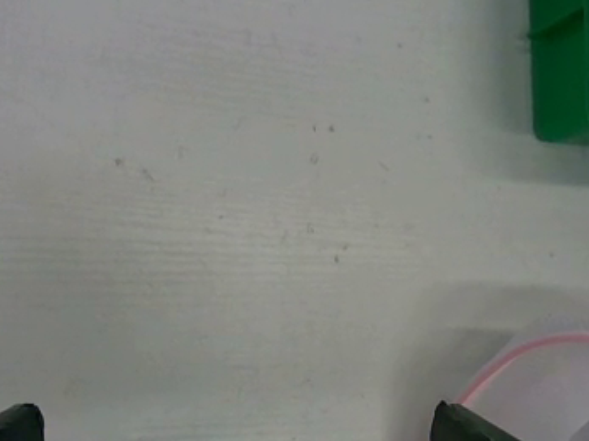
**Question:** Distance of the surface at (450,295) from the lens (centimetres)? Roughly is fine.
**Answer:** The camera is separated from the surface at (450,295) by 31cm.

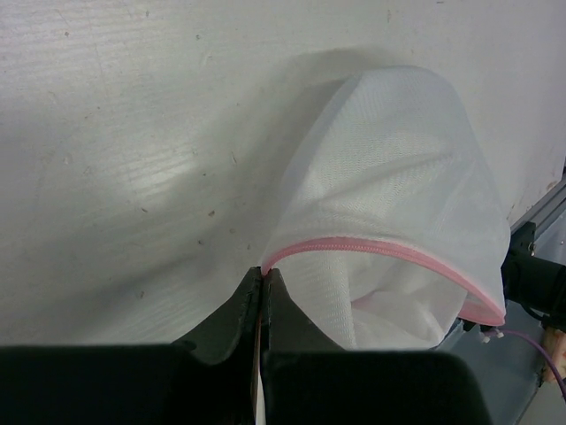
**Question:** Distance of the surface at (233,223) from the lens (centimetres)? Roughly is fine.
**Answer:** The camera is separated from the surface at (233,223) by 18cm.

